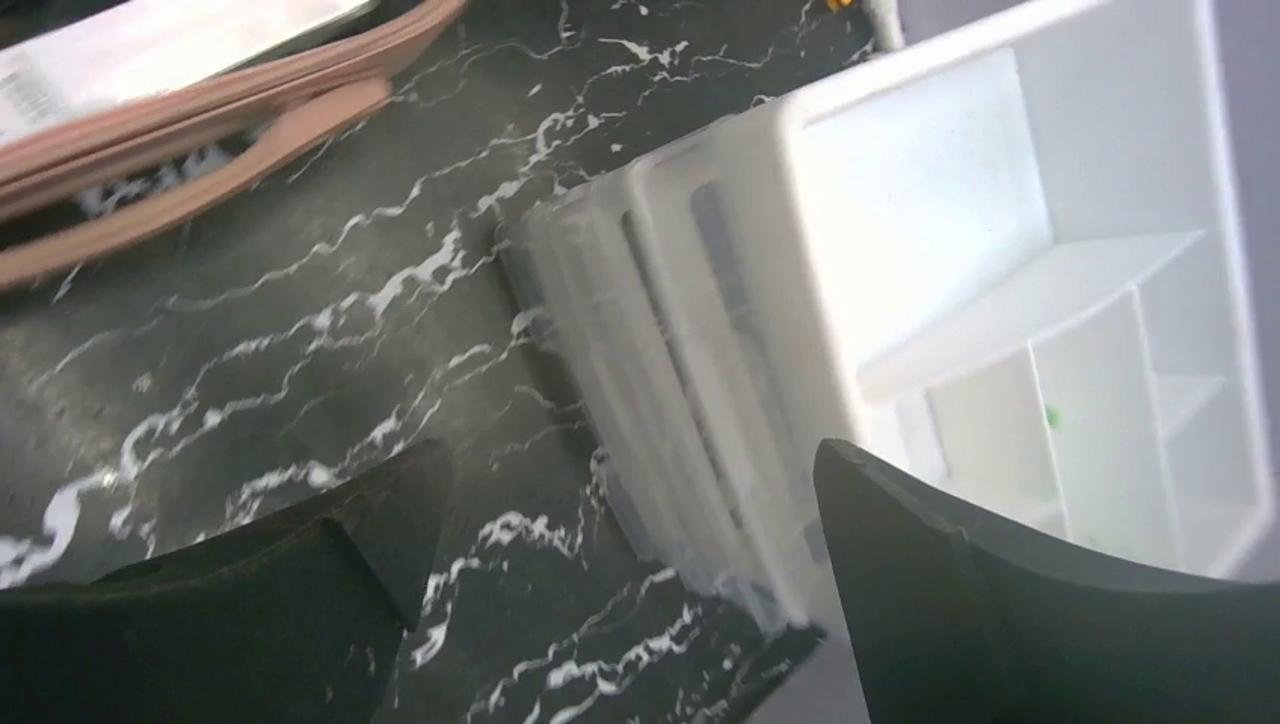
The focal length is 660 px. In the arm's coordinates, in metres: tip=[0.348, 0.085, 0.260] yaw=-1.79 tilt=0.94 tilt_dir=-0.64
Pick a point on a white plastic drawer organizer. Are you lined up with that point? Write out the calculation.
White plastic drawer organizer: at (913, 267)
Spot straight below the gripper: (420, 389)
Gap right in the picture ~ 0.134 m
Gap up in the picture ~ 0.051 m
Picture right, in the arm's axes = (cos(yaw), sin(yaw)) = (cos(-1.79), sin(-1.79)) = (-0.217, -0.976)
Picture up, in the arm's axes = (-sin(yaw), cos(yaw)) = (0.976, -0.217)
Move = gap right * picture right + gap up * picture up = 0.134 * (-0.217, -0.976) + 0.051 * (0.976, -0.217) = (0.021, -0.142) m
New position = tip + move = (0.348, 0.085) + (0.021, -0.142) = (0.369, -0.057) m
Length of the move = sqrt(0.021**2 + (-0.142)**2) = 0.144 m
Lined up (within 0.02 m)? 0.144 >= 0.02, so no
